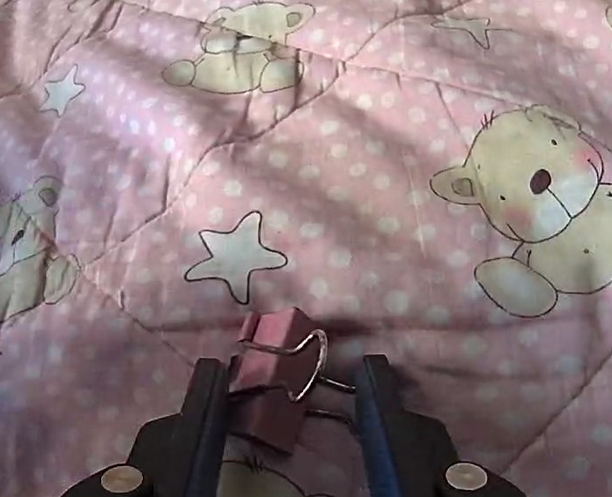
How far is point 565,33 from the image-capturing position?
0.560ft

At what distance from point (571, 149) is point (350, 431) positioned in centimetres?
9.1

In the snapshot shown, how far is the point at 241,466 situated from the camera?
0.120 meters

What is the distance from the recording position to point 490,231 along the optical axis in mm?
136

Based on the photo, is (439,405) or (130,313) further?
(130,313)

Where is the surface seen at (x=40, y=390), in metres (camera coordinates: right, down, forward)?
(-0.077, 0.042, 0.142)

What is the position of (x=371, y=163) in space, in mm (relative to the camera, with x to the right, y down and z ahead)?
(19, -25, 157)

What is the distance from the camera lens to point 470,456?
0.111 metres

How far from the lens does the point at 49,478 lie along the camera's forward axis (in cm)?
12.7

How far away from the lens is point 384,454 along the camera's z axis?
0.089m

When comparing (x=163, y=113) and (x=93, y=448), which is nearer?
(x=93, y=448)

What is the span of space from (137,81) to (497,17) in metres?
0.142

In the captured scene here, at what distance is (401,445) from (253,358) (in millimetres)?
48

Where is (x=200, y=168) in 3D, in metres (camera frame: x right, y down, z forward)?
(-0.034, -0.025, 0.171)

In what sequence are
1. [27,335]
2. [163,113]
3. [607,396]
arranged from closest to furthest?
1. [607,396]
2. [27,335]
3. [163,113]

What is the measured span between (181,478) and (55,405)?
3.08 inches

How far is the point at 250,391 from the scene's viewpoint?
0.121m

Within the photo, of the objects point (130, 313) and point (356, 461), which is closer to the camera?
point (356, 461)

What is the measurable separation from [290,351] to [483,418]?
4.7 cm

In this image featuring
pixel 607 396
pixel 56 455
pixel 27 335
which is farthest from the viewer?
pixel 27 335

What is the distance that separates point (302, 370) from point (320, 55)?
118 millimetres

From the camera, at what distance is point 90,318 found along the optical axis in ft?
0.496

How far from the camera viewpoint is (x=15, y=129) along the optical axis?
207 millimetres
